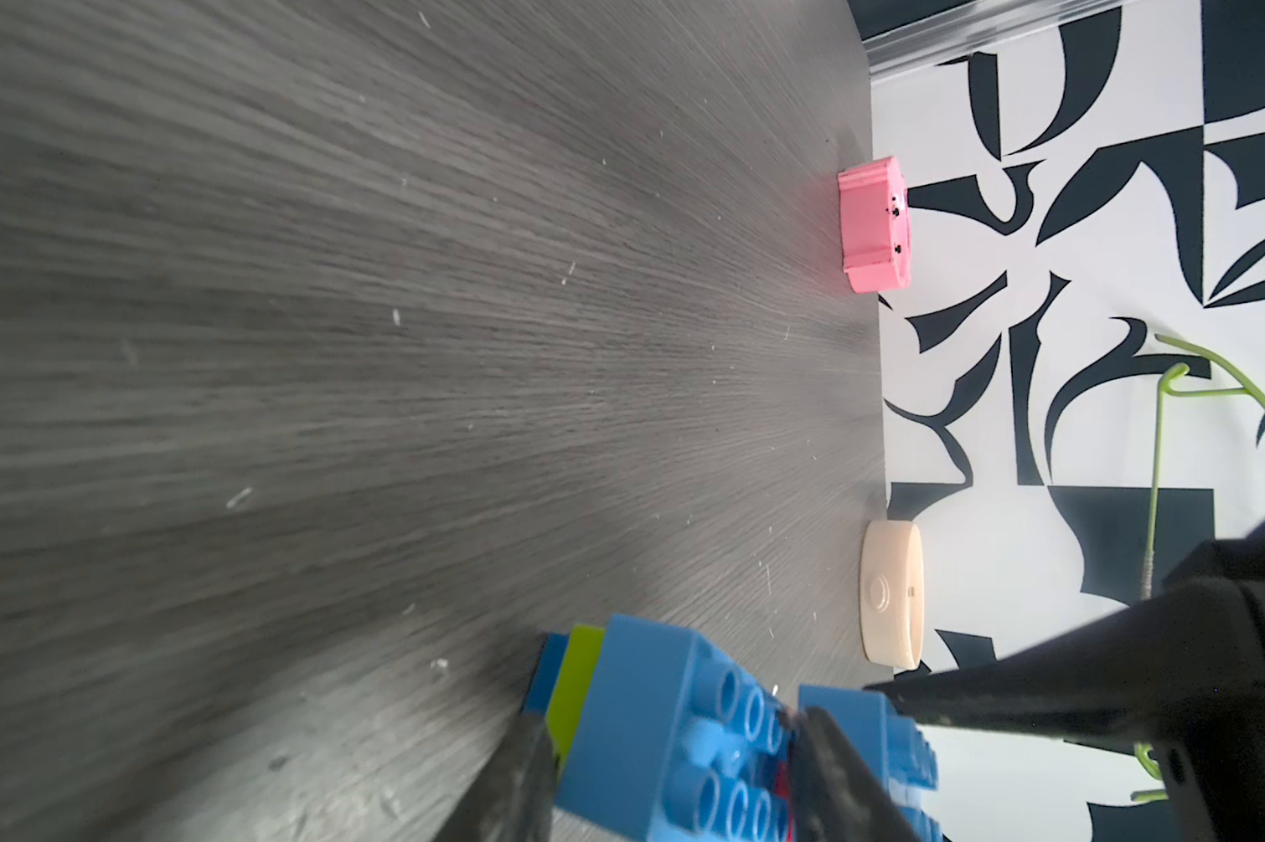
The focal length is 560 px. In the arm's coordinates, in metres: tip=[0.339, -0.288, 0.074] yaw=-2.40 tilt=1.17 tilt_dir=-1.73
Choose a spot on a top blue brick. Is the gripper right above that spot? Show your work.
Top blue brick: pixel (678, 753)
Going straight down, the gripper lands at: (663, 743)
Gap right in the picture: about -0.010 m (as if seen from straight overhead; perspective puts the point's pixel right of the landing spot)
Gap up in the picture: about 0.004 m
Picture right, in the arm's axes = (cos(yaw), sin(yaw)) = (cos(-2.40), sin(-2.40)) = (-0.737, -0.675)
Picture up, in the arm's axes = (-sin(yaw), cos(yaw)) = (0.675, -0.737)
Move = gap right * picture right + gap up * picture up = -0.010 * (-0.737, -0.675) + 0.004 * (0.675, -0.737) = (0.010, 0.004) m
Target = tip + move = (0.339, -0.288) + (0.010, 0.004) = (0.349, -0.284) m
Distance to move = sqrt(0.010^2 + 0.004^2) = 0.011 m
Lined up (within 0.02 m)? 0.011 < 0.02, so yes
